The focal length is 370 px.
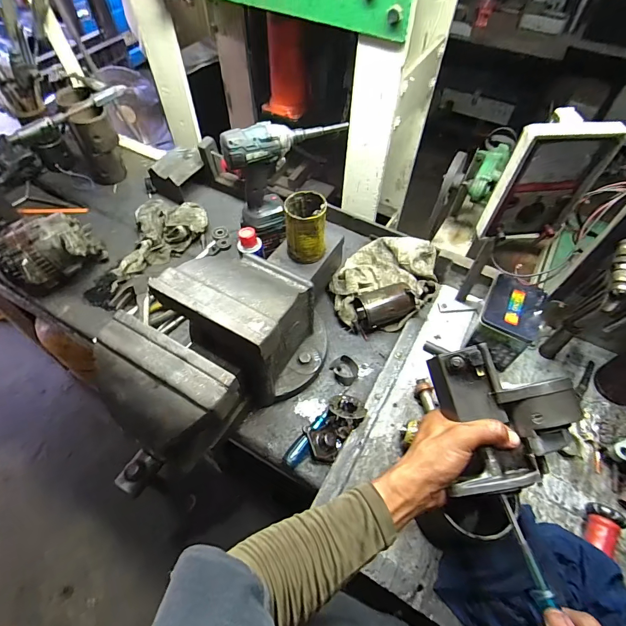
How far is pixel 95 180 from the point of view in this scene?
3.464 ft

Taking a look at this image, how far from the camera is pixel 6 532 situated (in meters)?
1.260

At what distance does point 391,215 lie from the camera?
1.404 m

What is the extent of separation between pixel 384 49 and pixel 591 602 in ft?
3.190

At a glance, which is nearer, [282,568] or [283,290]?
[282,568]

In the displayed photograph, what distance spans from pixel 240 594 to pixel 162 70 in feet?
4.247

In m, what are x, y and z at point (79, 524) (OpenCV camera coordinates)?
(-0.818, 0.741, 1.293)

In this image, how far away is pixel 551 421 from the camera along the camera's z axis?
14.63 inches

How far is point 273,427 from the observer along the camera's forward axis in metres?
0.688

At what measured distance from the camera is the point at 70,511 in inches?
50.86

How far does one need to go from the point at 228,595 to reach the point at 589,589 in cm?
50.9

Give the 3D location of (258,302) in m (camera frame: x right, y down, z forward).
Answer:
(-0.079, -0.016, 0.532)

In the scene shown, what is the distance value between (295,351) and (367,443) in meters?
0.219

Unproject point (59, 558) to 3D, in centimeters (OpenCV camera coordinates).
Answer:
(-86.0, 83.1, 124.9)

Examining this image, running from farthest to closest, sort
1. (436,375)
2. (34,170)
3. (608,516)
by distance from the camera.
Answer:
(34,170)
(608,516)
(436,375)

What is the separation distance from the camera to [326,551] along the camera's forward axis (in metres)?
0.351

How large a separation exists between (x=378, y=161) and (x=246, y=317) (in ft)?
2.114

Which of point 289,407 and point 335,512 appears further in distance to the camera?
point 289,407

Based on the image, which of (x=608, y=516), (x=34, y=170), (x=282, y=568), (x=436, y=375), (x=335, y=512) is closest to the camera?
(x=282, y=568)

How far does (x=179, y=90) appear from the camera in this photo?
1121 millimetres

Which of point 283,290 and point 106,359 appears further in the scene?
point 283,290

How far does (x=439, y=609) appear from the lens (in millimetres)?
522

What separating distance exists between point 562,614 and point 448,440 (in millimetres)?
168
